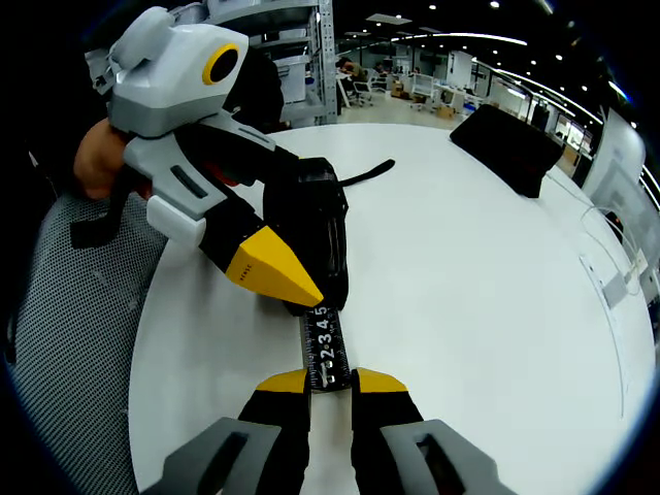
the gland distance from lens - Not in this picture.
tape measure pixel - (310,221)
